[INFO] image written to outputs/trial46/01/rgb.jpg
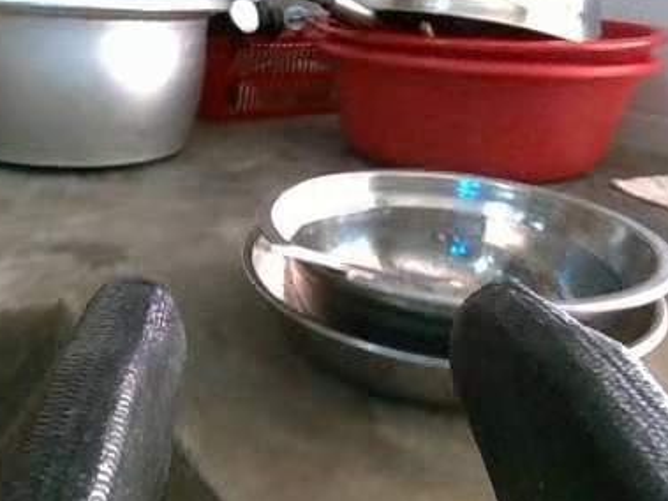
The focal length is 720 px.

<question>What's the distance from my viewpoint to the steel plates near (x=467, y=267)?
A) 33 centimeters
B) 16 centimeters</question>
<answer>A</answer>
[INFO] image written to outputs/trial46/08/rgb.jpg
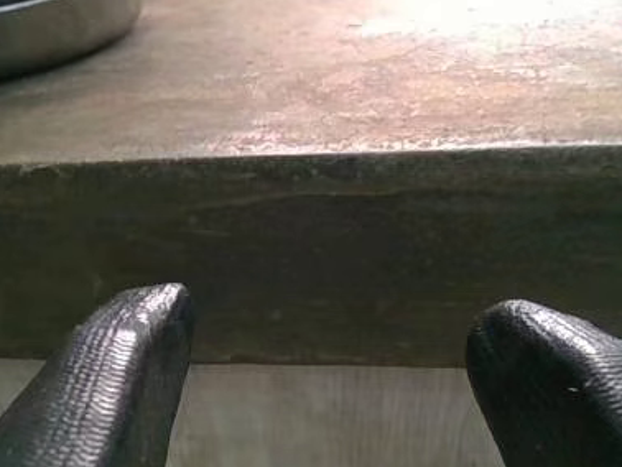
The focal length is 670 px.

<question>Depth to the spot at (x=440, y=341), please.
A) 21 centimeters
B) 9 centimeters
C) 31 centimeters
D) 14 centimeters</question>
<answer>A</answer>
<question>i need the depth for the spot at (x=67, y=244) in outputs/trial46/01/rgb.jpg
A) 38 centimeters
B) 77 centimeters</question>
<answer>A</answer>
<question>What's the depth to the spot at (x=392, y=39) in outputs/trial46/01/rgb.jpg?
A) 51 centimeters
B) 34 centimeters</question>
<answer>A</answer>
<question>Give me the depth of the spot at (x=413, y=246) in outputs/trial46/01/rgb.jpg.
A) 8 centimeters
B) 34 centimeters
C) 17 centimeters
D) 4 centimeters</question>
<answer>B</answer>
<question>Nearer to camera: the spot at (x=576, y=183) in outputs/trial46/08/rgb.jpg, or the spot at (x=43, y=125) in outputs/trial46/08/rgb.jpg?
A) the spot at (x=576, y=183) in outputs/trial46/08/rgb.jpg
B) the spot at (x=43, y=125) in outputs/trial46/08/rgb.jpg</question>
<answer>A</answer>
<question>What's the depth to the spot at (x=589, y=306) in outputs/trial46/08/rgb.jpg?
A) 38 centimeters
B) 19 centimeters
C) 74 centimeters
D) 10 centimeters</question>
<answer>B</answer>
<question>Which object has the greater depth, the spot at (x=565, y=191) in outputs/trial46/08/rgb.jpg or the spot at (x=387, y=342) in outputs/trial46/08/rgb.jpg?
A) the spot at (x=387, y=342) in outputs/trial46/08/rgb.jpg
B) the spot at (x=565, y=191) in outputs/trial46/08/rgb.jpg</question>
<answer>A</answer>
